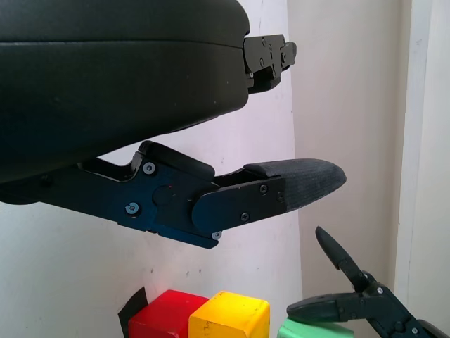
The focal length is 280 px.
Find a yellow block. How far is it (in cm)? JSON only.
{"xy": [230, 315], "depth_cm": 19.3}
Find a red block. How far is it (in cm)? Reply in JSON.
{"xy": [164, 318], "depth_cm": 20.0}
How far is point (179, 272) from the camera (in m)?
0.26
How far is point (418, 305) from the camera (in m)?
0.66
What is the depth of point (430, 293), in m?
0.64
